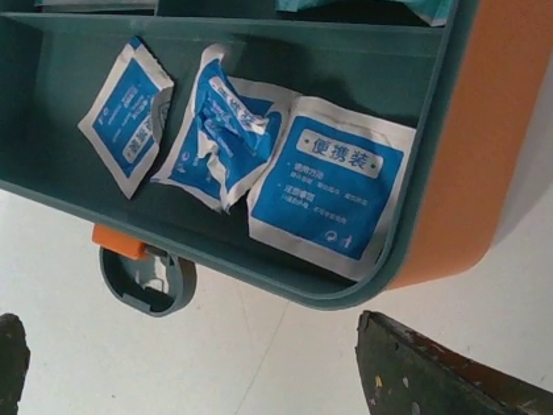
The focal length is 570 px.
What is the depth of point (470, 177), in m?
0.183
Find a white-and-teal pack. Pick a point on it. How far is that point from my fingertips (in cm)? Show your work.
Where the fingertips would meet: at (190, 323), depth ≈ 14.9 cm
White-and-teal pack: at (321, 202), depth ≈ 17.8 cm
Forward = object depth − fingertip depth = 17.8 − 14.9 = 2.9 cm
Right of the fingertips ≈ 4.1 cm
Down from the fingertips ≈ -3.5 cm
Total distance = √(forward² + right² + down²) = √(2.9² + 4.1² + (-3.5)²) = 6.1 cm
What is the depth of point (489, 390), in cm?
9.1
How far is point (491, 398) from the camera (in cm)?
8.8
